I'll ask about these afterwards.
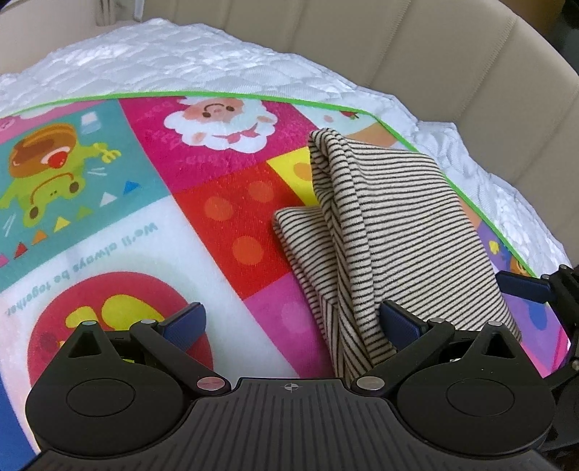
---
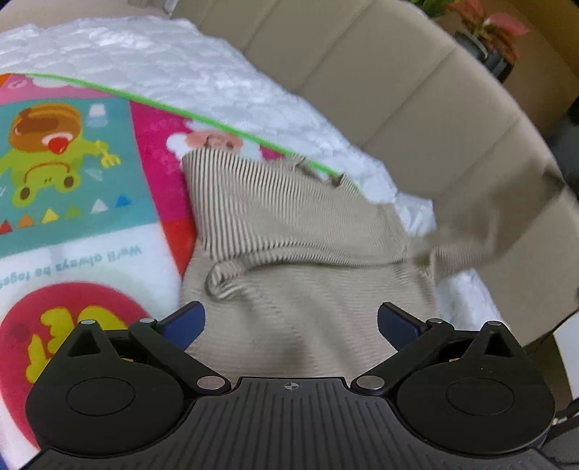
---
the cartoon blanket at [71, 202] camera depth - 16.0 cm
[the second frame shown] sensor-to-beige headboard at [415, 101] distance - 42.8 cm
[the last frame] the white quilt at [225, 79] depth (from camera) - 41.5 cm
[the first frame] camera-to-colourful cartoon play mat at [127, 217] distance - 17.1 cm
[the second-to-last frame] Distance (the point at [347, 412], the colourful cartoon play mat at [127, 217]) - 18.8 cm
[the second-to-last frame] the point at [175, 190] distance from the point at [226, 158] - 5.9 cm
